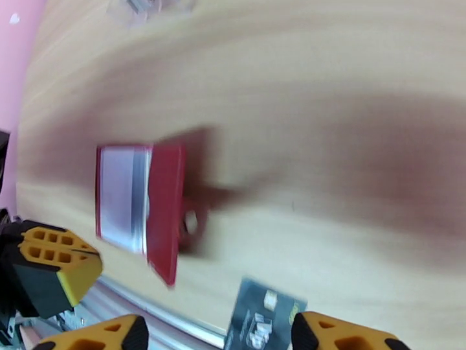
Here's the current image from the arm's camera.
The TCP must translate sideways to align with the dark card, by 3 cm right.
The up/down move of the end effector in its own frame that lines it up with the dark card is 11 cm down.
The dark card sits 19 cm from the camera.
